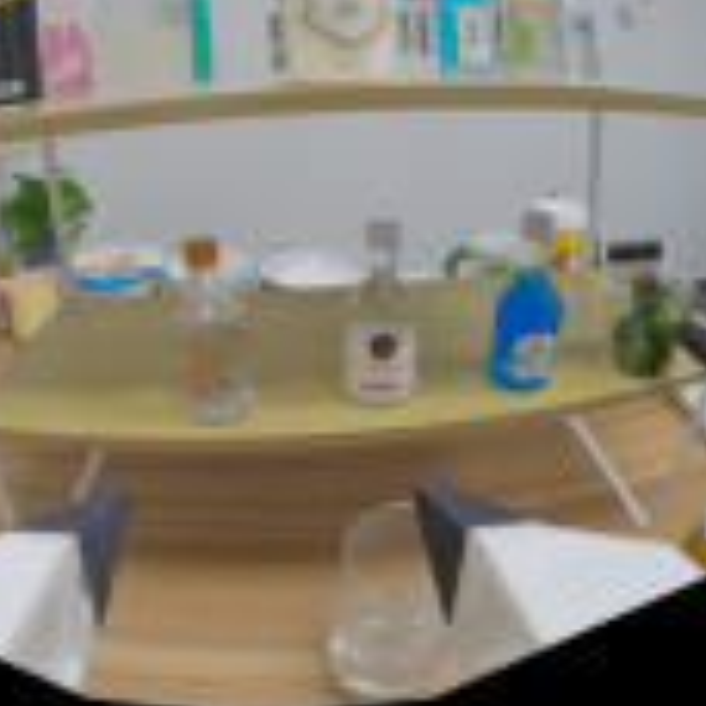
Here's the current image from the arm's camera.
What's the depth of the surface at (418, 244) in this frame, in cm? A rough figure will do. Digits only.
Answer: 217
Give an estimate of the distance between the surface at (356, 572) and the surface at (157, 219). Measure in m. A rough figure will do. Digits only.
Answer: 2.01
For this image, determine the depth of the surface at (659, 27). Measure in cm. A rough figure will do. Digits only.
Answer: 185
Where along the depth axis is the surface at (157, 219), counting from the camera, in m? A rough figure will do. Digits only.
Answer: 1.98
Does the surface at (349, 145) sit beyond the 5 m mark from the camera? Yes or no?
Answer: no
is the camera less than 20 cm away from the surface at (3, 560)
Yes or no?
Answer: yes
